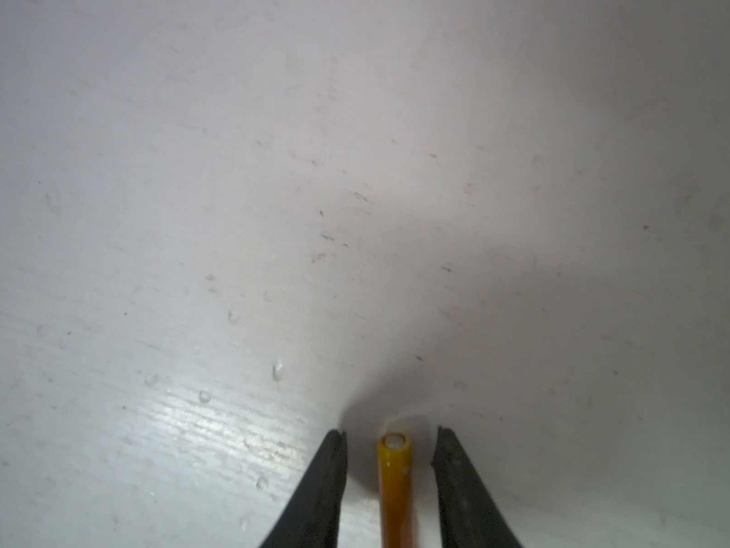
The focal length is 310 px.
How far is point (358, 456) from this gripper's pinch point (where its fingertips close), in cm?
1.1

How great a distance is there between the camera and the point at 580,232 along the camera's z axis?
8.7 centimetres

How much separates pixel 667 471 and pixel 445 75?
13.3 centimetres

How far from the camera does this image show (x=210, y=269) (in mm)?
96

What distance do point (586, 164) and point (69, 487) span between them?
18.3 centimetres

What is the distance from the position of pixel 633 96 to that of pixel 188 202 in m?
0.135

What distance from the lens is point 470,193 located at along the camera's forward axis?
0.089m

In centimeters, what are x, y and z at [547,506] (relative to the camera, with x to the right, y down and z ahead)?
(5.8, 6.9, 9.4)

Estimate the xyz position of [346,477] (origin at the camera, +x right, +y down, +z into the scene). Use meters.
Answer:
(-0.005, 0.060, 0.099)

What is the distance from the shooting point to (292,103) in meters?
0.091

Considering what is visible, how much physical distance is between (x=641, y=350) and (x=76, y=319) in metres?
0.172

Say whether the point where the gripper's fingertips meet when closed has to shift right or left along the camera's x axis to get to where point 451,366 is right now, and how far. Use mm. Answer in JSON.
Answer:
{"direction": "right", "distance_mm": 20}

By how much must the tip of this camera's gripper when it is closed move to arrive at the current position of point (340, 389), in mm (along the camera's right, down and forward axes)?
(-14, -15, 2)

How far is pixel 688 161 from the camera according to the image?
83 millimetres

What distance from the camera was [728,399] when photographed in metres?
0.086

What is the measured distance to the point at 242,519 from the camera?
0.102 metres

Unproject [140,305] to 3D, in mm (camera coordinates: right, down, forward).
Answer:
(-67, 9, 99)

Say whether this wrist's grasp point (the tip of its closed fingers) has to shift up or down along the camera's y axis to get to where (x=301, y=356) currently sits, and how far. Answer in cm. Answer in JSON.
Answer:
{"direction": "up", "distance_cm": 2.5}

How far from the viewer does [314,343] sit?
0.096 metres

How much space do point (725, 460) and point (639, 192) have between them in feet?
0.272

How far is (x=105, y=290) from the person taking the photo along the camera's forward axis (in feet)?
0.326

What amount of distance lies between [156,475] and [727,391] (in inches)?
7.04
